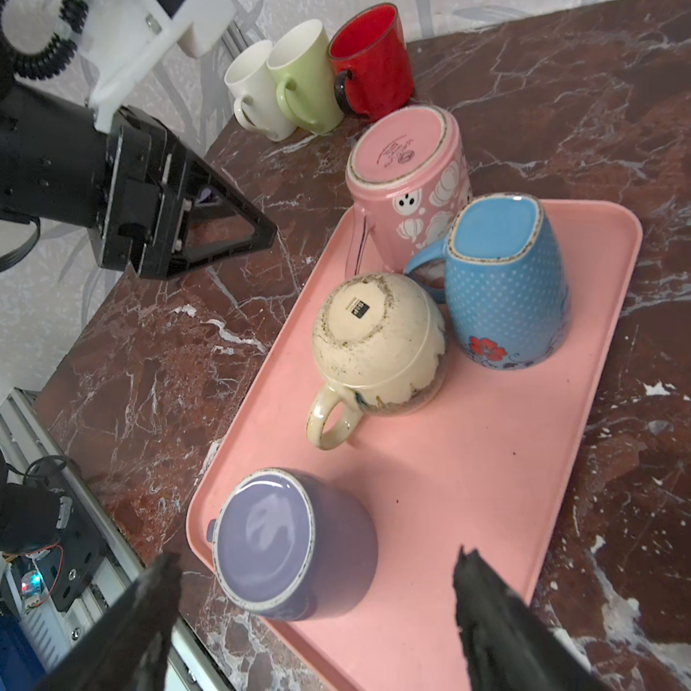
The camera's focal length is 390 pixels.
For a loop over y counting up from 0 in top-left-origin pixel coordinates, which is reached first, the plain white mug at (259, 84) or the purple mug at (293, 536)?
The plain white mug.

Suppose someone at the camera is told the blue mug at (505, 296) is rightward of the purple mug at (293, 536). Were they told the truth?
Yes.

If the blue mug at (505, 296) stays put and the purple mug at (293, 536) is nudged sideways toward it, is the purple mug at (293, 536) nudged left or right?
Right.

